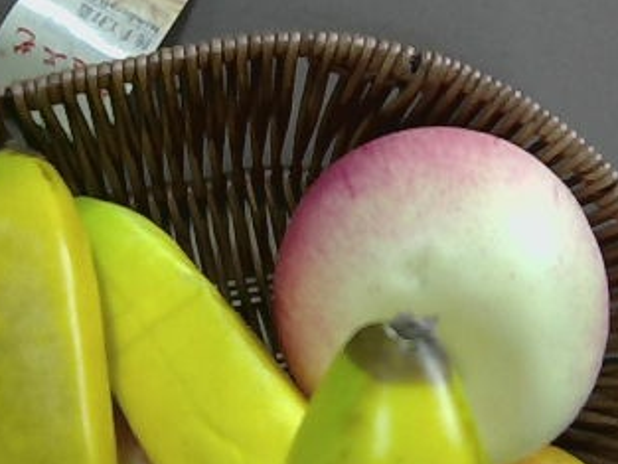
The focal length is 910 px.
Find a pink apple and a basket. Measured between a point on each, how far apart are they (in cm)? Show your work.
Pink apple: pixel (443, 222), depth ~ 20.1 cm
Basket: pixel (206, 137), depth ~ 25.6 cm
Difference across the image ~ 6.0 cm
Depth difference = 25.6 - 20.1 = 5.5 cm
Distance = sqrt(difference across the image**2 + depth difference**2) = sqrt(6.0**2 + 5.5**2) = 8.1 cm
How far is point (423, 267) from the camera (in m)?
0.197
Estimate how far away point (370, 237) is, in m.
0.202
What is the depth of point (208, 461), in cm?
19.3
